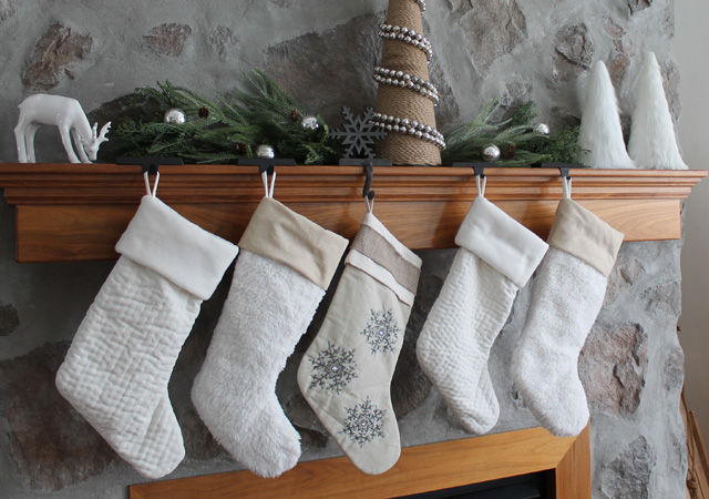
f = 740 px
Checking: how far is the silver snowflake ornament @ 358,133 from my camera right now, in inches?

59 in.

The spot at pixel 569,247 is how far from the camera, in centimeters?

It's roughly 159 cm from the lens.

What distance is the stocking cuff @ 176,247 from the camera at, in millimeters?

1308 mm.

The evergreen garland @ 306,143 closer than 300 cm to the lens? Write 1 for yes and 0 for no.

1

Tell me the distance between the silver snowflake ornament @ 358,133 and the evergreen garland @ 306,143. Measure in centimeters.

That's roughly 12 cm.

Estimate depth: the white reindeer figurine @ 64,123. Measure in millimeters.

Maybe 1278 mm.

